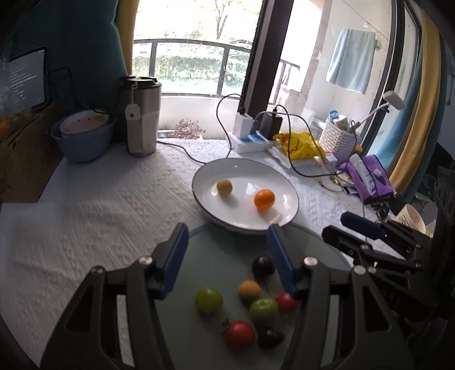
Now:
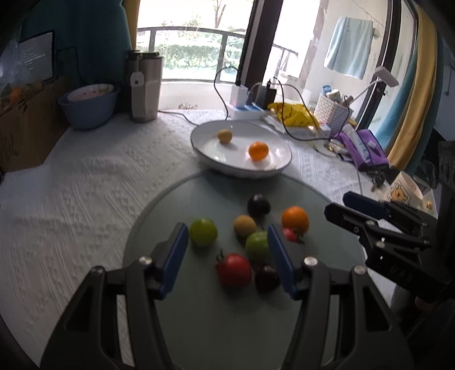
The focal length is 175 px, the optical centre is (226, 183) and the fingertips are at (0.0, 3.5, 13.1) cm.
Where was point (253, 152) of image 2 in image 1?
[259, 203]
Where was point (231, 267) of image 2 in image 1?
[236, 334]
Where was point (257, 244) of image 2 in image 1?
[261, 311]
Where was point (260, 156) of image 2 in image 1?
[266, 206]
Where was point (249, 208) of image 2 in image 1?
[254, 269]
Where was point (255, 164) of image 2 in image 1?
[261, 215]
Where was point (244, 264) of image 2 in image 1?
[248, 330]
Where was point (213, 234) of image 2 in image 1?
[218, 303]
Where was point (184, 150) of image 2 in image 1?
[185, 195]
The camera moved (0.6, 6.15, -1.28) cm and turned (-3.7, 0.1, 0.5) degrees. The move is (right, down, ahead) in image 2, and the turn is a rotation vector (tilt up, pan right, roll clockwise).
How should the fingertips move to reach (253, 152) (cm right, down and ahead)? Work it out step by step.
In image 1: (259, 203)
Lens distortion: small
Without the rotation = (259, 203) rotated by (3.7, -0.1, -0.5) degrees = (259, 191)
Disparity in y = 191 − 152 = 39 px
Pixels from centre = 191 − 183 = 8 px
Depth = (focal length × move down − pixels from centre × move ahead) / disparity = (175 × 6.15 − 8 × (-1.28)) / 39 = (1076.25 − (-10.24)) / 39 = 1086.49 / 39 = 27.9 cm
Right of the camera ≈ 4.5 cm
Down from the camera ≈ -5.0 cm
Offset = (right, down, depth) − fingertips = (4.5, -5.0, 27.9) − (0.0, 3.5, 13.1) = (4.5, -8.5, 14.8) cm
Between the fingers? no
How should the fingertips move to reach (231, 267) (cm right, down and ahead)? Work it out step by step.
In image 1: (236, 334)
Lens distortion: too large to triangulate
Depth ≈ 13.6 cm
Right of the camera ≈ 0.4 cm
Down from the camera ≈ 7.1 cm
Offset = (right, down, depth) − fingertips = (0.4, 7.1, 13.6) − (0.0, 3.5, 13.1) = (0.4, 3.6, 0.5) cm
Between the fingers? no
